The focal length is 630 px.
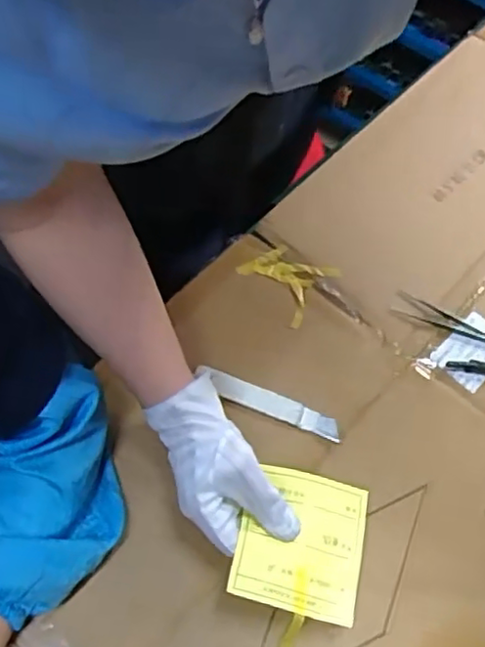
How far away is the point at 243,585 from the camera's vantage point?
1.440 feet

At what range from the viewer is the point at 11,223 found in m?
0.420

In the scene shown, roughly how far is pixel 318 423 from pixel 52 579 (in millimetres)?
248

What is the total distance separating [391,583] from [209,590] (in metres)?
0.145

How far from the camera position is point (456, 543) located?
515mm

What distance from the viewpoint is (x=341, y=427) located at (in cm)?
55.1

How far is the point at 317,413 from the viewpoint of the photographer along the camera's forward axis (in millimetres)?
548

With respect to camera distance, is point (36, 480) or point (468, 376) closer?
point (36, 480)

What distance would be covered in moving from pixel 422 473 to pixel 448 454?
0.028 metres

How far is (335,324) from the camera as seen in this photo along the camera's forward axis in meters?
0.599

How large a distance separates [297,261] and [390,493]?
0.773 feet

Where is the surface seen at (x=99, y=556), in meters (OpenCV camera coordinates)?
(-0.106, 0.173, 0.450)

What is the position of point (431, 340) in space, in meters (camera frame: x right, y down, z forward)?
(0.176, 0.019, 0.600)

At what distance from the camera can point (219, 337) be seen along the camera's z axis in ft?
1.918

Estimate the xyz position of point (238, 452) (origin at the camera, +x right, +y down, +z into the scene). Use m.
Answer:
(-0.004, 0.096, 0.460)

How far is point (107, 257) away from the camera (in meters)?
0.443

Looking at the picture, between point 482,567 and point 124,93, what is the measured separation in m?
0.441

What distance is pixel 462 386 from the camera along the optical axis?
579 mm

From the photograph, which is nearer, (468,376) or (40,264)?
(40,264)

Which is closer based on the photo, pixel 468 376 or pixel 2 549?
pixel 2 549

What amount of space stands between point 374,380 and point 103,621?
0.307 m
